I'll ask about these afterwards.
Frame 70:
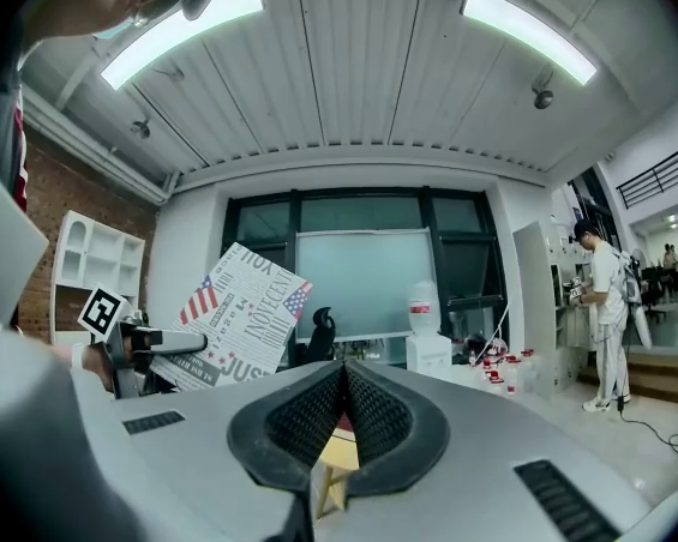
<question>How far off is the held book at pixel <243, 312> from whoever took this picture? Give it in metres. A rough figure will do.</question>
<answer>0.3</answer>
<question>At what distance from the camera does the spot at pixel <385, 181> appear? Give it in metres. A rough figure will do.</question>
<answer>2.0</answer>
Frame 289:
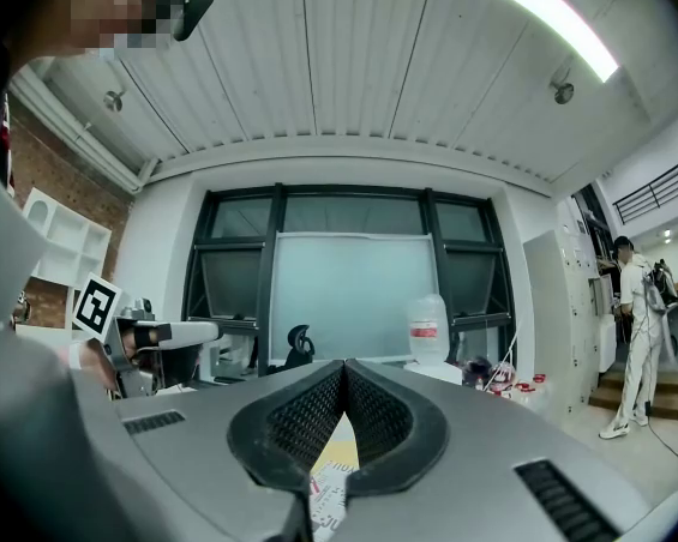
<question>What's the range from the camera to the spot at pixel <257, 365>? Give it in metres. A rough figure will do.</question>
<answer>1.5</answer>
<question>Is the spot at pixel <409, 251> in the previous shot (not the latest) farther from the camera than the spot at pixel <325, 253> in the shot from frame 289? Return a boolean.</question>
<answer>True</answer>
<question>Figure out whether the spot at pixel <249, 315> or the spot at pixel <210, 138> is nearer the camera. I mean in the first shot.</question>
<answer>spot at pixel <249, 315></answer>
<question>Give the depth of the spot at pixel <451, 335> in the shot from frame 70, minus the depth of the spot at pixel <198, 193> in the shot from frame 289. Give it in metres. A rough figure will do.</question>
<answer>0.3</answer>
